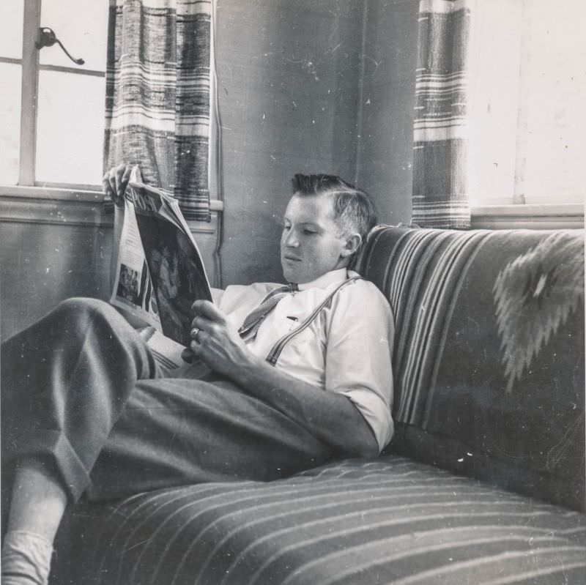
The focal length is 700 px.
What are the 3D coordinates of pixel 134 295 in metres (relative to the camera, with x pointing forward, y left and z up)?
(1.19, 0.27, 0.00)

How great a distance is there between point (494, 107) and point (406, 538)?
949 mm

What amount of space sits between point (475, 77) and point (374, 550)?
101cm

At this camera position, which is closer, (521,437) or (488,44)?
(521,437)

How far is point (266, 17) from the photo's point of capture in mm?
1304

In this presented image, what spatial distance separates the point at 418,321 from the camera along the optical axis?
3.86 feet

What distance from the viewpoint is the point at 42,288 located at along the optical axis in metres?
1.00

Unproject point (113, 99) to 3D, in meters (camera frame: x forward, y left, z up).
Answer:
(1.37, 0.35, 0.38)

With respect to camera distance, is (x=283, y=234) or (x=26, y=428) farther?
(x=283, y=234)

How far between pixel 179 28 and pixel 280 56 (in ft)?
0.81

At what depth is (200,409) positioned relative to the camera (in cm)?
103

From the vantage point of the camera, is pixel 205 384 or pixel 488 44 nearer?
pixel 205 384

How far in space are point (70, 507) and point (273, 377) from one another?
36 centimetres

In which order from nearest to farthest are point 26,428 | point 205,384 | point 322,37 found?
1. point 26,428
2. point 205,384
3. point 322,37

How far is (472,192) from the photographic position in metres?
1.47

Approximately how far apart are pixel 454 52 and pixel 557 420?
780 mm

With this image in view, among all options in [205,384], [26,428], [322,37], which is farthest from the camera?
[322,37]

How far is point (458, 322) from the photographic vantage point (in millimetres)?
1101

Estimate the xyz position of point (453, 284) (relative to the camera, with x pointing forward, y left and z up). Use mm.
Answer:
(1134, -258, 13)

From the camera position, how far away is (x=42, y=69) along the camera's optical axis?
117 centimetres

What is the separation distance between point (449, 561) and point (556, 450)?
246 millimetres

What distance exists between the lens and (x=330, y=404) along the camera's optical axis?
1109mm

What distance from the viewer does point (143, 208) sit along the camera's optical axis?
3.82 feet
